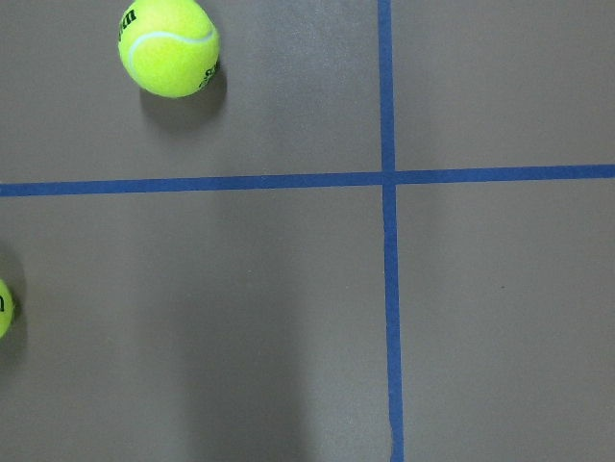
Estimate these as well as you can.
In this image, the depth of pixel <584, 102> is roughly 13.1 in.
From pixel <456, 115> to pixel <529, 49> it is 2.9 in.
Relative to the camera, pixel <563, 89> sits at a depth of 13.2 in.
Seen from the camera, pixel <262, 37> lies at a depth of 13.6 in.
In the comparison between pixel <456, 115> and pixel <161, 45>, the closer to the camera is pixel <161, 45>.
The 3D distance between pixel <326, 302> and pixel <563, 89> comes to 9.5 in.
